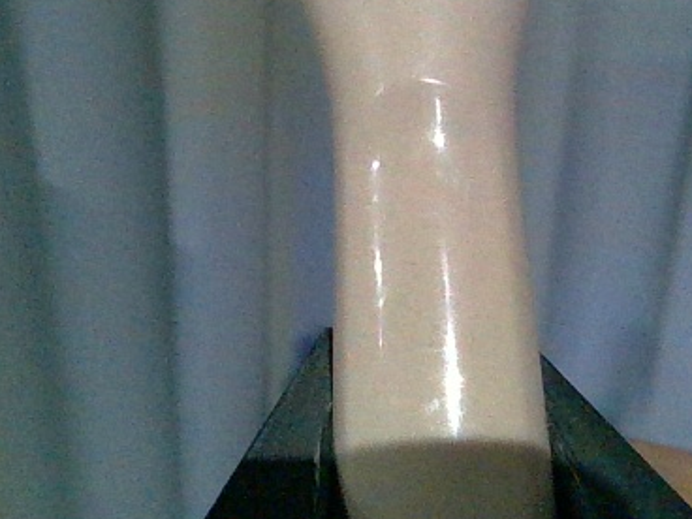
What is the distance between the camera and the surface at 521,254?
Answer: The depth is 8.5 cm.
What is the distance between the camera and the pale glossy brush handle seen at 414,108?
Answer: The depth is 8.6 cm.
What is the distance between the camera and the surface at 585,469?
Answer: The depth is 7.5 cm.
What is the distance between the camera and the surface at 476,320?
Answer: The depth is 7.9 cm.
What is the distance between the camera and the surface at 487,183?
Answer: The depth is 8.5 cm.
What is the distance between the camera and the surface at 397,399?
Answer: The depth is 7.8 cm.
